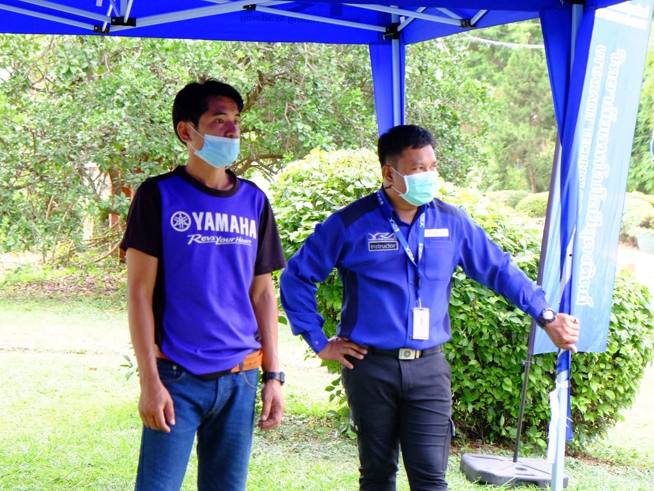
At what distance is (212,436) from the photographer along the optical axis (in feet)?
8.17

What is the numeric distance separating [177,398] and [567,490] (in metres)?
3.34

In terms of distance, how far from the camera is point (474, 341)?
17.4 ft

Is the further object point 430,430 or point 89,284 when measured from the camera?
point 89,284

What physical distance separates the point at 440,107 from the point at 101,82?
5005 mm

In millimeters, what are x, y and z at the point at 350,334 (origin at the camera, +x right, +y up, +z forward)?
(88, -334, 3074)

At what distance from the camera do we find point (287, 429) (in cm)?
620

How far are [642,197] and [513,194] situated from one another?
15.1ft

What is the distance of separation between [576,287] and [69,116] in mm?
8624

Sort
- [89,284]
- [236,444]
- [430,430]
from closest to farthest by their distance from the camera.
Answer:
[236,444], [430,430], [89,284]

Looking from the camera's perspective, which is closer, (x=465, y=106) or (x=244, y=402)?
(x=244, y=402)

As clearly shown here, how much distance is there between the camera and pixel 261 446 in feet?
18.8

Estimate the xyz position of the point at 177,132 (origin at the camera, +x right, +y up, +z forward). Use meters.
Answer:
(-0.49, 0.37, 2.65)

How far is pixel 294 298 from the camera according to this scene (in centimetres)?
320

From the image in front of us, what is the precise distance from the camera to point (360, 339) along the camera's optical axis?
3.03m

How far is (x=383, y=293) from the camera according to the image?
3037 mm

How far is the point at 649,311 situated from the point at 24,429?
462cm

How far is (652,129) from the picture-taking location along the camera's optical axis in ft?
84.0

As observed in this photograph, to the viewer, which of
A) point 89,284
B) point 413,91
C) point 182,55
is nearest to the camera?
point 182,55

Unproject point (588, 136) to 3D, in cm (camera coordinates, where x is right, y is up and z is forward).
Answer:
(121, 50, 382)

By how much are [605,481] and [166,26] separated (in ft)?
12.9

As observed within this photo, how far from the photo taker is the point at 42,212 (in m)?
11.6

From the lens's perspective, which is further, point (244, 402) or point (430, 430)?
point (430, 430)
